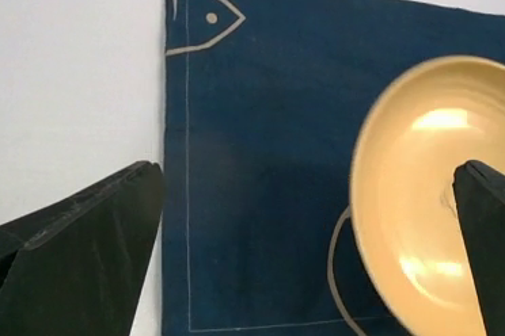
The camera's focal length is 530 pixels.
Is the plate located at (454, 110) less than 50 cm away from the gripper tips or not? yep
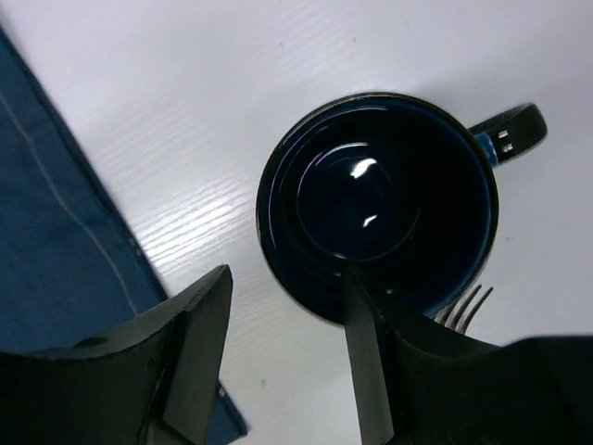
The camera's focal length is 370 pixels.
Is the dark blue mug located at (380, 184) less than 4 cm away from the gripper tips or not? nope
